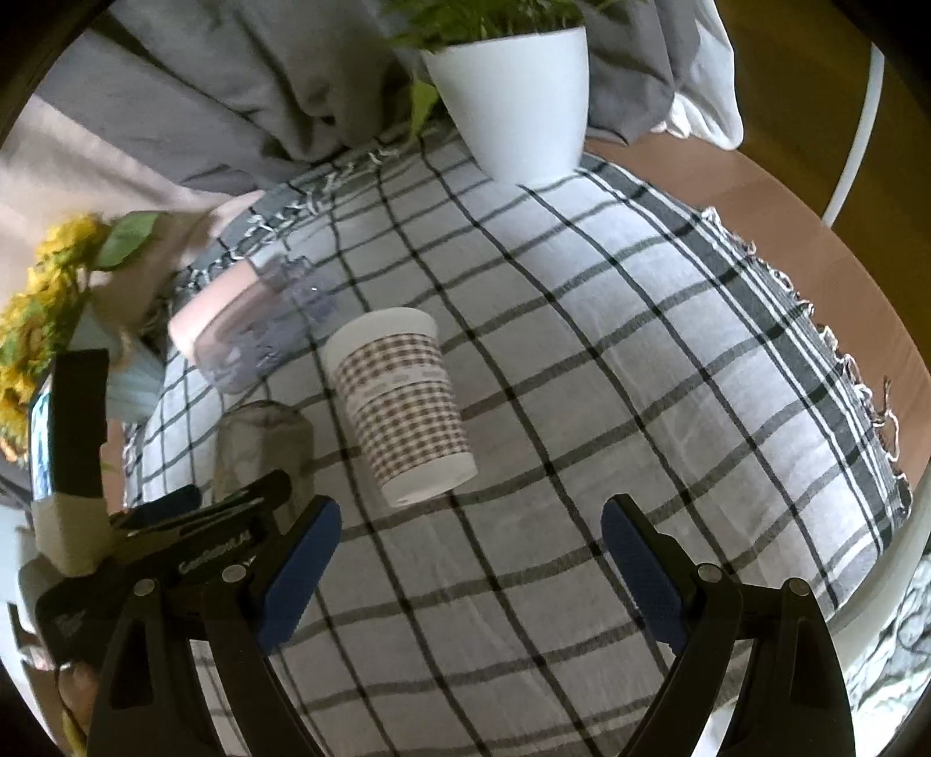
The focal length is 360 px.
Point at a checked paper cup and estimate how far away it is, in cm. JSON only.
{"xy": [389, 377], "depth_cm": 17.6}
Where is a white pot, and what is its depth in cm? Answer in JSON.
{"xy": [515, 95], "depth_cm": 19.1}
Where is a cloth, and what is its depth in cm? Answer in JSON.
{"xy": [622, 348], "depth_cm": 20.9}
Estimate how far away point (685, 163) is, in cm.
25.9
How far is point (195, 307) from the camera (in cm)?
25.8
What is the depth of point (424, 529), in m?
0.202
